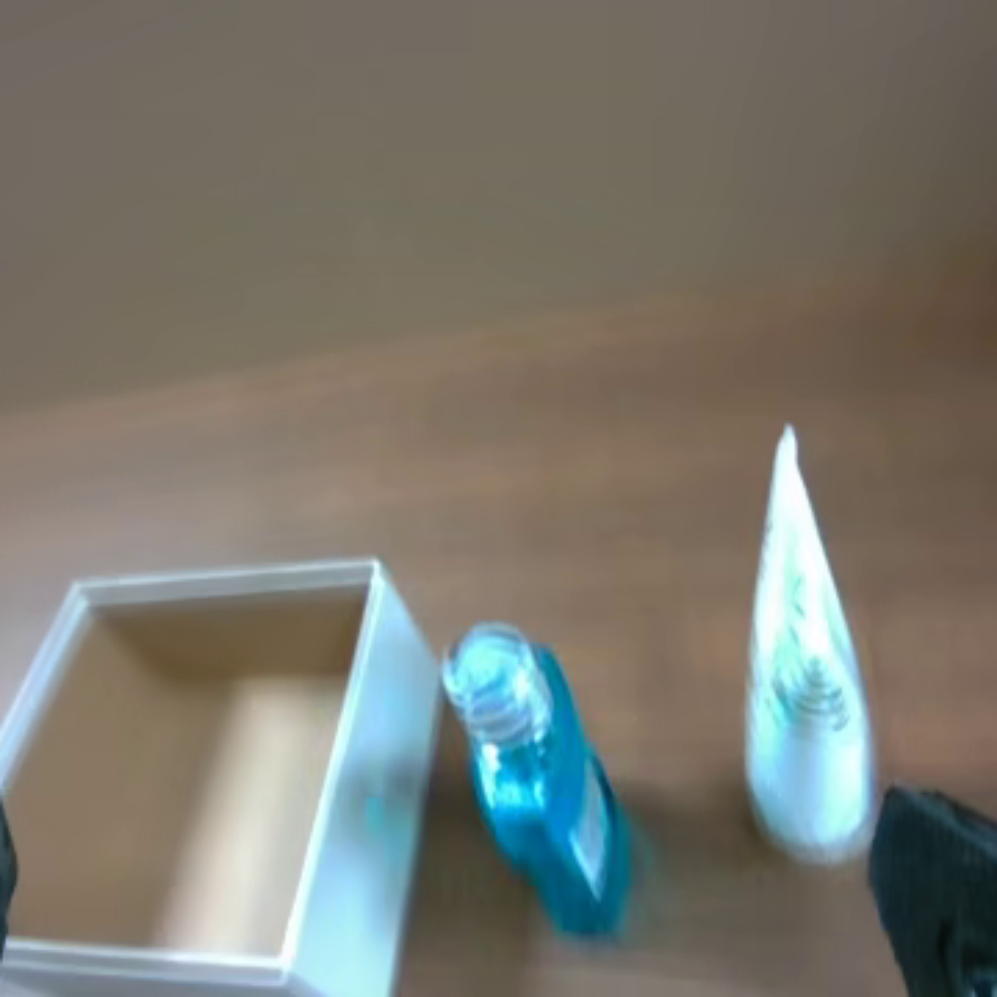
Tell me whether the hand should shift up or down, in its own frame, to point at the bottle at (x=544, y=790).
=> down
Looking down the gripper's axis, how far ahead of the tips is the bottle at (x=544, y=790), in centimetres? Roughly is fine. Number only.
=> 17
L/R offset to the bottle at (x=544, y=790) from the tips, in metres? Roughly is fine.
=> right: 0.03
